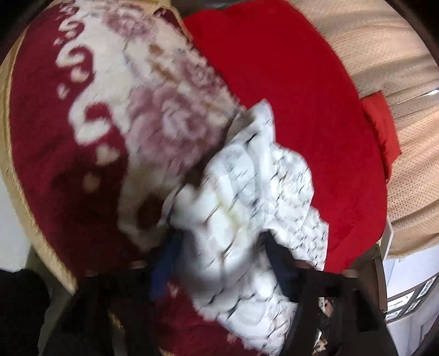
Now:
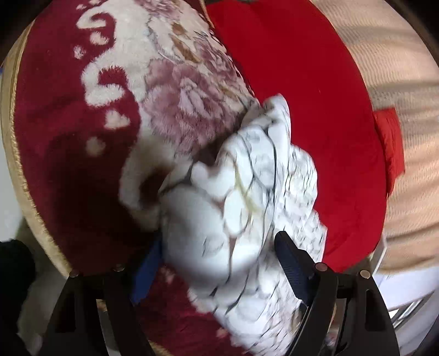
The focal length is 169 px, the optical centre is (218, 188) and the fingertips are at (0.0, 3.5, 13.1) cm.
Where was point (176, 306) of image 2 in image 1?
[183, 316]
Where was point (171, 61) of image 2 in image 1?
[150, 87]
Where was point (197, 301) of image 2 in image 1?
[202, 310]
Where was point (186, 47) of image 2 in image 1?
[164, 69]
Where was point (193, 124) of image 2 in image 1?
[178, 147]
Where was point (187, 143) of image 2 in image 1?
[174, 167]
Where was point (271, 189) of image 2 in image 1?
[253, 201]
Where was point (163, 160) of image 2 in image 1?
[154, 187]
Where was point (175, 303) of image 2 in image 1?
[182, 314]
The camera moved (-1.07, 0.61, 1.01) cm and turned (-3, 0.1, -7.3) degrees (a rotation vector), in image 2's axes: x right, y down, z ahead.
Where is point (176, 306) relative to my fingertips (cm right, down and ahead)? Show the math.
Match in image 1: (183, 316)
Lens distortion: too large to triangulate
Depth by eye ~ 11.3 cm
Right of the camera ~ -3.5 cm
Down from the camera ~ 9.8 cm
Offset = (right, down, depth) - fingertips = (-3.5, 9.8, 11.3) - (0.0, 3.5, 13.1) = (-3.5, 6.3, -1.8) cm
Would the fingertips close on that exact spot? no
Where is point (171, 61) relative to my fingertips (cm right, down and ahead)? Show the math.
Match in image 1: (150, 87)
Lens distortion: too large to triangulate
Depth by eye ~ 14.7 cm
Right of the camera ~ -5.4 cm
Down from the camera ~ -14.7 cm
Offset = (right, down, depth) - fingertips = (-5.4, -14.7, 14.7) - (0.0, 3.5, 13.1) = (-5.4, -18.2, 1.6) cm
Would the fingertips close on that exact spot? no
